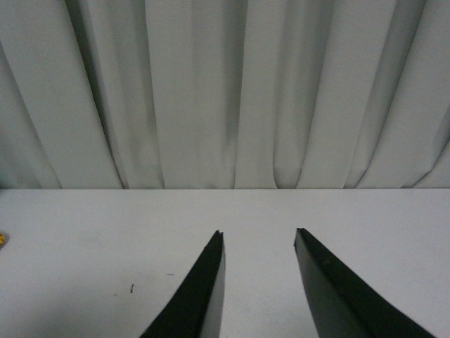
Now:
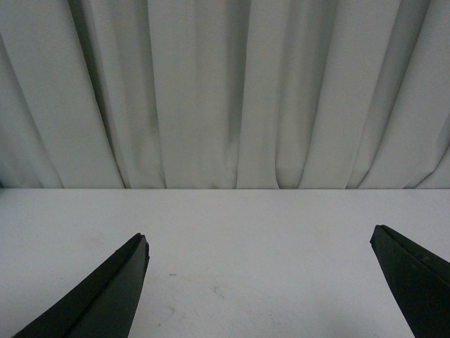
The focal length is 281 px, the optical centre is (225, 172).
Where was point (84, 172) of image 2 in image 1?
[83, 173]
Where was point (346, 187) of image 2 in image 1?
[344, 187]
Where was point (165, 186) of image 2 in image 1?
[163, 187]
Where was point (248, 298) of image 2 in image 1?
[246, 297]
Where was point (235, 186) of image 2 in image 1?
[233, 186]
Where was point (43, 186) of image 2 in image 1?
[41, 186]
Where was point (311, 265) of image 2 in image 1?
hidden
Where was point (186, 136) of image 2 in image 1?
[184, 137]
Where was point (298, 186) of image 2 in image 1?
[296, 186]
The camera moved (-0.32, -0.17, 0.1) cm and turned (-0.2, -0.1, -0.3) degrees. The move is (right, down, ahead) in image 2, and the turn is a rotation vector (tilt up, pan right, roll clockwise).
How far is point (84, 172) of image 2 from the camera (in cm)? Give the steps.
Same point in image 1: (83, 173)
Lens distortion: small
Without the rotation = (83, 173) rotated by (0.2, 0.1, 0.3) degrees = (84, 171)
Shift in y = 171 − 172 = -1 px, too small to triangulate
Depth ≈ 56.7 cm
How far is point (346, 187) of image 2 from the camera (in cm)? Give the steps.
Same point in image 1: (344, 187)
Lens distortion: small
Without the rotation = (344, 187) rotated by (0.2, 0.1, 0.3) degrees = (344, 187)
Shift in x = 344 − 346 = -2 px, too small to triangulate
Depth ≈ 59.2 cm
